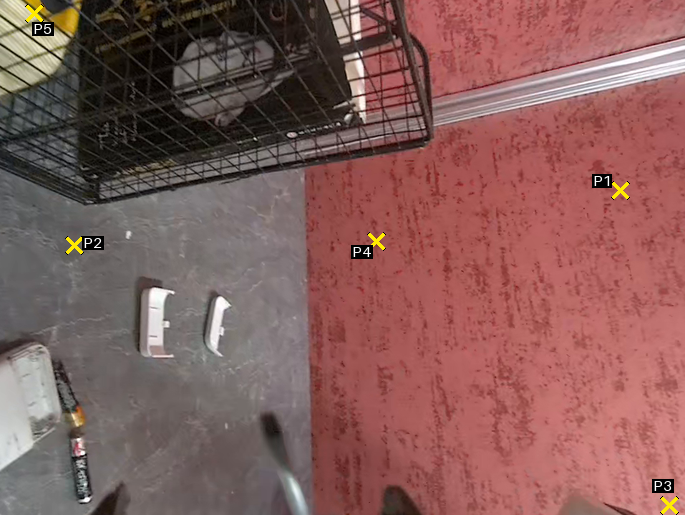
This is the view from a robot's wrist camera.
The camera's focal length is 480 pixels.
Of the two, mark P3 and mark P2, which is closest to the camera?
Mark P2 is nearer.
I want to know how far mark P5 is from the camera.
Around 22.1 centimeters.
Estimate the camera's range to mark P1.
Mark P1 sits about 78.1 centimeters away.
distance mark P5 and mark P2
Looks like 15.3 centimeters.
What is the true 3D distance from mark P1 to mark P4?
Estimated: 35.3 centimeters.
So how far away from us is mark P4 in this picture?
It's about 85.8 centimeters away.
